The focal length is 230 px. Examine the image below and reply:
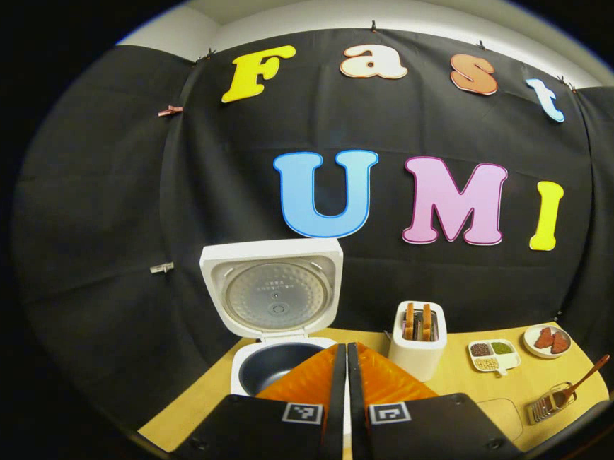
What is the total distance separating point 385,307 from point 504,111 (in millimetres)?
913

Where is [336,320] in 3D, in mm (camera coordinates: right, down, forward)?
(96, 362, 735)

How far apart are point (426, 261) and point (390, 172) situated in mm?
334

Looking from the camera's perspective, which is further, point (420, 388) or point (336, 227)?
point (336, 227)

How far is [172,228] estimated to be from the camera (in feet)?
2.672

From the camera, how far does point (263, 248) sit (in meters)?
0.356

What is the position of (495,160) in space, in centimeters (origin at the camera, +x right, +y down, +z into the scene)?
(58.0, -27.0, 49.9)

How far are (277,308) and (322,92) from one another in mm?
747

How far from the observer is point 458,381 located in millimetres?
342

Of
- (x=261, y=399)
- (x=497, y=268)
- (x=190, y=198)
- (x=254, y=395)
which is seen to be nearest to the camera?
(x=261, y=399)

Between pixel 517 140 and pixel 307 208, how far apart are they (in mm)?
781

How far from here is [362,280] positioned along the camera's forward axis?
691 millimetres

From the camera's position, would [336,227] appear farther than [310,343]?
Yes

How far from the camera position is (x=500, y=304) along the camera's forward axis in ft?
1.740

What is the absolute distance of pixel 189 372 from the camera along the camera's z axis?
30.72 inches

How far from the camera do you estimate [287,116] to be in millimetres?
684

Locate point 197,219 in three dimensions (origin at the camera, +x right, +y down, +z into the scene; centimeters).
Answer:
(-43.8, -5.2, 82.9)

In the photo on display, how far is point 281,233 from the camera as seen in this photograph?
75.1 centimetres

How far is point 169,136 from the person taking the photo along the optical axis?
76.6cm

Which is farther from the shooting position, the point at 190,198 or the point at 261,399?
the point at 190,198

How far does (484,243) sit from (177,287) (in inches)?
46.16

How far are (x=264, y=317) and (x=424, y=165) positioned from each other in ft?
2.069

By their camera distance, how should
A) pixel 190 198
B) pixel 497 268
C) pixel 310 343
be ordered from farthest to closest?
pixel 190 198, pixel 497 268, pixel 310 343
